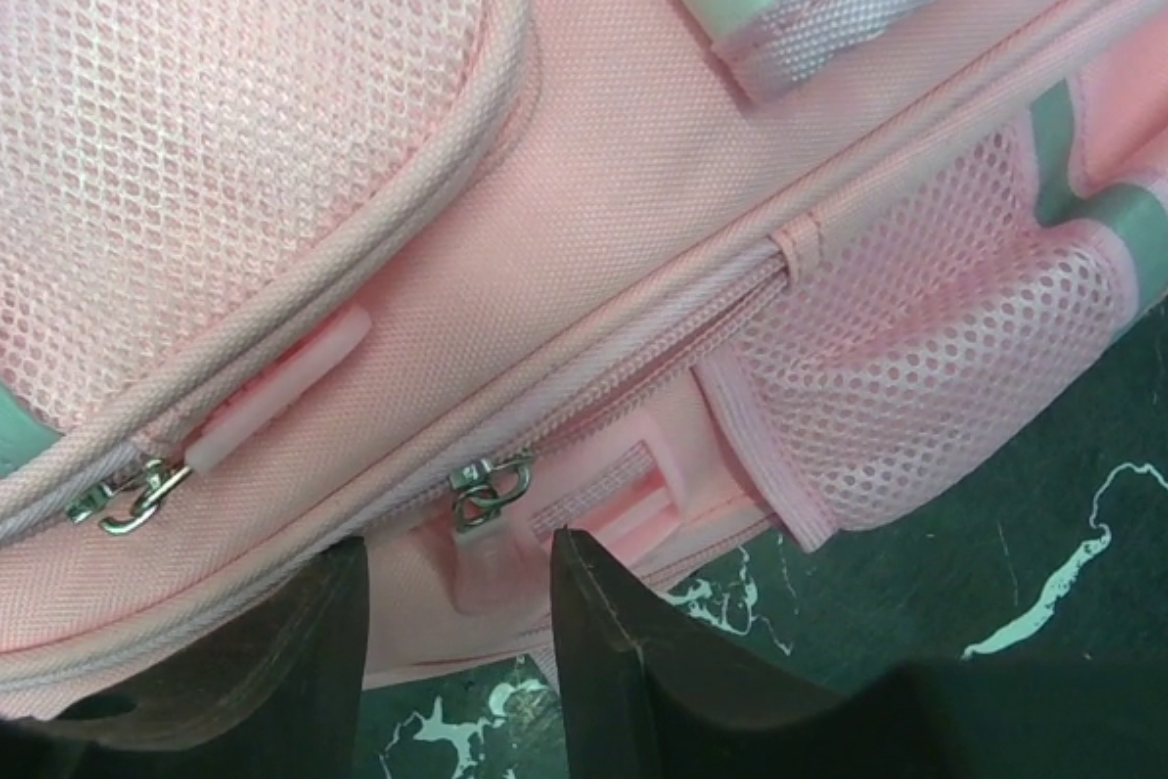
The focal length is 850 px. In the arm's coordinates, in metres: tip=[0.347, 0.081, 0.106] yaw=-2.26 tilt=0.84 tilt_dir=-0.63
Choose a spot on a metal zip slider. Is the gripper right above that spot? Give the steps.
Metal zip slider: pixel (478, 496)
Spot straight below the gripper: (431, 528)
Error right in the picture ≈ 0.009 m
Error up in the picture ≈ 0.006 m
Picture right, in the arm's axes = (cos(yaw), sin(yaw)) = (cos(-2.26), sin(-2.26)) = (-0.636, -0.772)
Picture up, in the arm's axes = (-sin(yaw), cos(yaw)) = (0.772, -0.636)
Move = error right × picture right + error up × picture up = 0.009 × (-0.636, -0.772) + 0.006 × (0.772, -0.636) = (-0.001, -0.011) m
Target = tip + move = (0.347, 0.081) + (-0.001, -0.011) = (0.346, 0.070) m
Length of the move = √((-0.001)² + (-0.011)²) = 0.011 m
Lined up (within 0.02 m)? 0.011 < 0.02, so yes
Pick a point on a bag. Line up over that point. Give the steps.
Bag: pixel (184, 269)
Spot straight below the gripper: (431, 528)
Error right in the picture ≈ -0.028 m
Error up in the picture ≈ 0.042 m
Picture right, in the arm's axes = (cos(yaw), sin(yaw)) = (cos(-2.26), sin(-2.26)) = (-0.636, -0.772)
Picture up, in the arm's axes = (-sin(yaw), cos(yaw)) = (0.772, -0.636)
Move = error right × picture right + error up × picture up = -0.028 × (-0.636, -0.772) + 0.042 × (0.772, -0.636) = (0.050, -0.005) m
Target = tip + move = (0.347, 0.081) + (0.050, -0.005) = (0.397, 0.076) m
Length of the move = √(0.050² + (-0.005)²) = 0.050 m
Lined up to begin with (within 0.02 m)? 0.050 ≥ 0.02, so no
